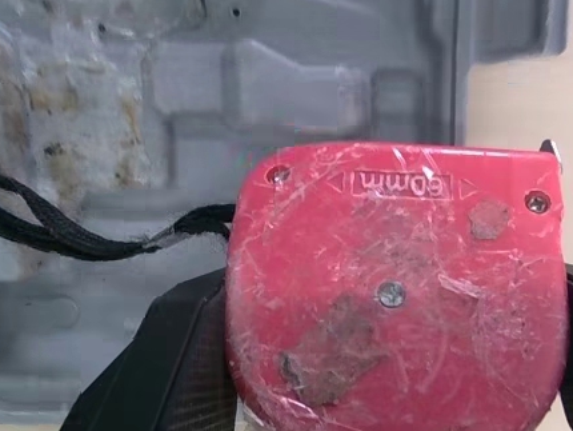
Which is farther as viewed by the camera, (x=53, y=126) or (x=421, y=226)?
(x=53, y=126)

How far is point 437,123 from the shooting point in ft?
0.435

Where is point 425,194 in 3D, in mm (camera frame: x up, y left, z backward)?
(4, -24, -87)

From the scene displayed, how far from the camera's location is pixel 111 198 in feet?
0.433

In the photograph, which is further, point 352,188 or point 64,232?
point 64,232

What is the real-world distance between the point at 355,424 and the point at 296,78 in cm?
8.0

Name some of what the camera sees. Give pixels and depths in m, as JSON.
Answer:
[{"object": "red tape measure", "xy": [397, 306], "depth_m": 0.081}]

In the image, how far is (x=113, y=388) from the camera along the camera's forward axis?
0.066 m

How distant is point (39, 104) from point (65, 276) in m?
0.041

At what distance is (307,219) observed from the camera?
8.8 centimetres

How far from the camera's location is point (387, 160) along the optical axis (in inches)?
3.54

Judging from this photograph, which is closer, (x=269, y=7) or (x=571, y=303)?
(x=571, y=303)

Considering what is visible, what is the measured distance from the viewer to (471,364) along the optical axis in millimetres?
77

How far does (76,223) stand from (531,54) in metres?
0.113

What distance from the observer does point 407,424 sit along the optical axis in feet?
0.247

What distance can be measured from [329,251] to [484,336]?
28mm

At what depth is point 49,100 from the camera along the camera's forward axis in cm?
12.8

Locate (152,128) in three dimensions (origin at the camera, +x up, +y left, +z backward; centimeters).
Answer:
(2.1, 3.2, -13.1)
